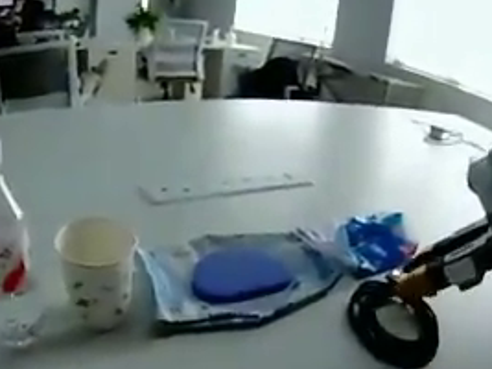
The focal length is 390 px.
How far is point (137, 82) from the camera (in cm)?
317.3
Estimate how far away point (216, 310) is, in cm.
35.7
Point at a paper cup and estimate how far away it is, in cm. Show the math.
Pixel: (96, 246)
Edges: (96, 218), (96, 329)
Size in pixels = 329 - 218 = 111 px
Real size ≈ 9.7 cm
Distance = focal length · real size / size in pixels = 390 · 9.7 / 111 = 34.1 cm
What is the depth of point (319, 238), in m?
0.465
